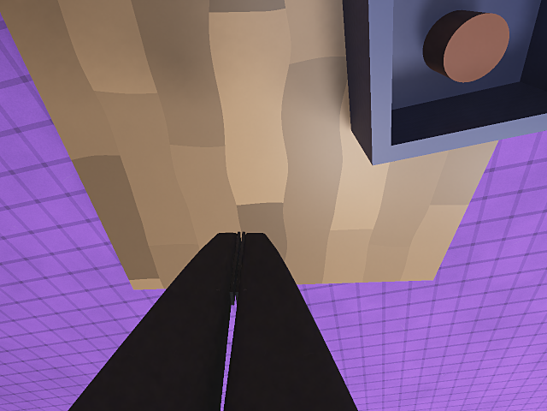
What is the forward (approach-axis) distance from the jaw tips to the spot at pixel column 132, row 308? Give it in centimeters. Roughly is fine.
Close to 7 cm.
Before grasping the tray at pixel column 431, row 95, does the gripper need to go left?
no
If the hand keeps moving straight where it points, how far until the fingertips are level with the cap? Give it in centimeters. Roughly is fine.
5 cm.
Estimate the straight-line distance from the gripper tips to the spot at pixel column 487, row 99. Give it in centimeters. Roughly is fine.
Around 13 cm to the spot at pixel column 487, row 99.
